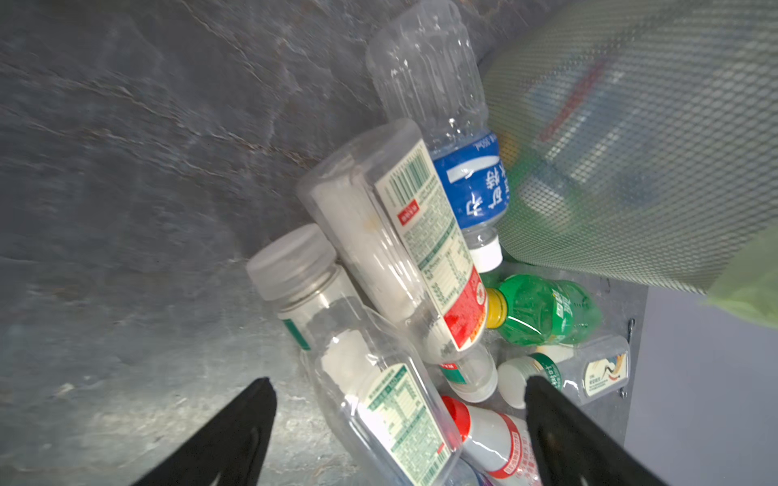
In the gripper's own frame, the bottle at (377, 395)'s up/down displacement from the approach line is 3.5 centimeters down.
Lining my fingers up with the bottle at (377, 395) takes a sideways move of 0.8 centimeters left.
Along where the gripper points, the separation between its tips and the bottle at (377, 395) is 2.4 centimeters.
